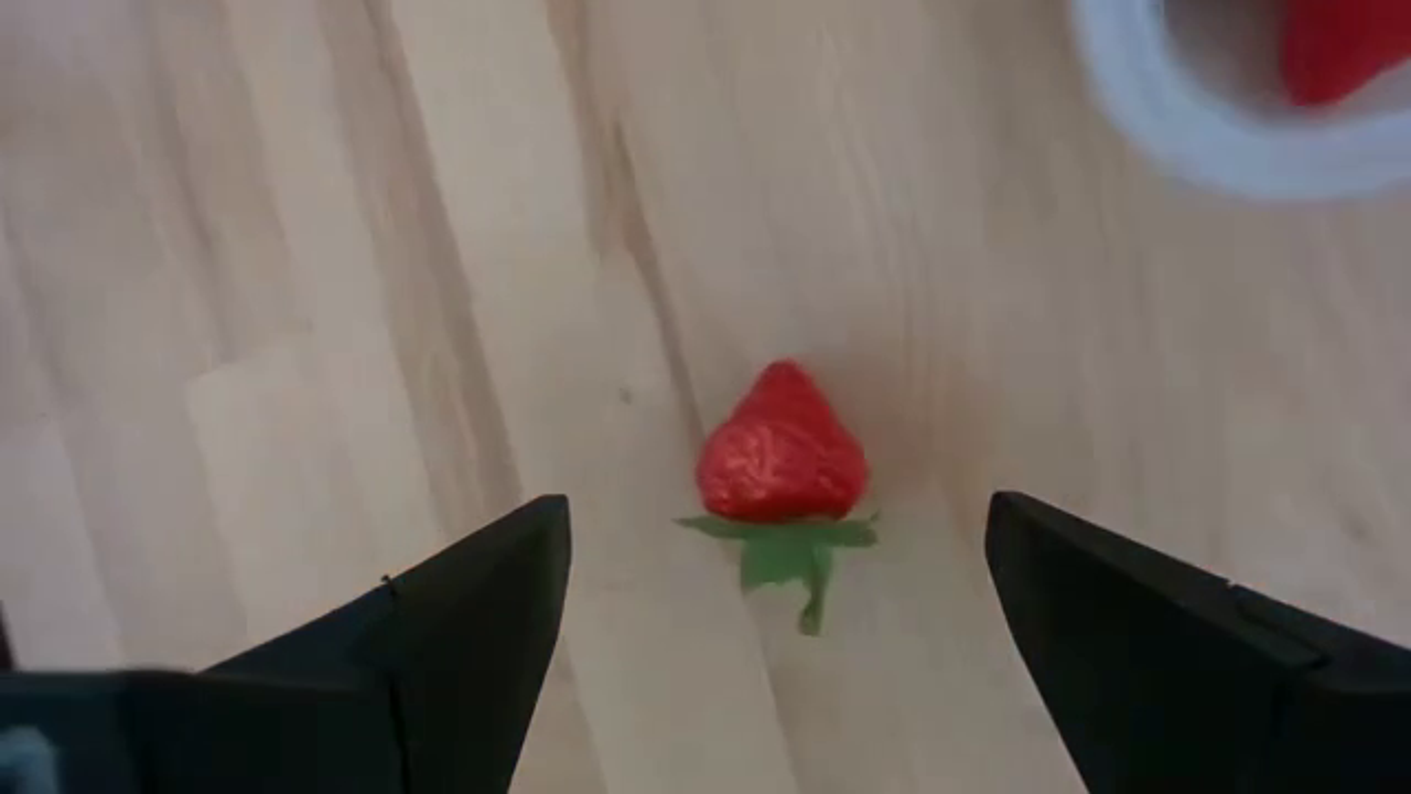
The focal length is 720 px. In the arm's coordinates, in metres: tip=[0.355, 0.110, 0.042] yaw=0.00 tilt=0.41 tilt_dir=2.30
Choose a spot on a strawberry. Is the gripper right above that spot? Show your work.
Strawberry: pixel (781, 451)
Where the gripper would land: (795, 500)
Error right in the image ≈ -0.003 m
Error up in the image ≈ 0.008 m
Image right, in the arm's axes = (cos(yaw), sin(yaw)) = (cos(0.00), sin(0.00)) = (1.000, 0.000)
Image up, in the arm's axes = (-sin(yaw), cos(yaw)) = (0.000, 1.000)
Move = error right · image right + error up · image up = -0.003 · (1.000, 0.000) + 0.008 · (0.000, 1.000) = (-0.003, 0.008) m
Target = tip + move = (0.355, 0.110) + (-0.003, 0.008) = (0.352, 0.118) m
Length of the move = √((-0.003)² + 0.008²) = 0.009 m
Lined up (within 0.02 m)? 0.009 < 0.02, so yes
